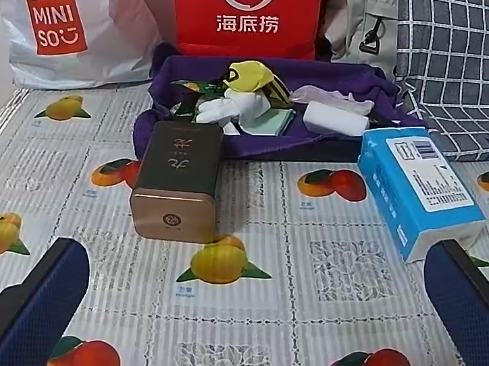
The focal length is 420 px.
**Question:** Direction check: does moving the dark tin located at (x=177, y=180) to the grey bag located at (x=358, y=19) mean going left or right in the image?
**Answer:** right

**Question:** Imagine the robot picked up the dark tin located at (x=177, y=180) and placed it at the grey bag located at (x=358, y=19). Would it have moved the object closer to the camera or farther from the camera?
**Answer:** farther

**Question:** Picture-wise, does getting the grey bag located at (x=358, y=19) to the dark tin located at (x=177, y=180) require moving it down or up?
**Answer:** down

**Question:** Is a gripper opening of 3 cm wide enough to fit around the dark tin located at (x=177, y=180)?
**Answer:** no

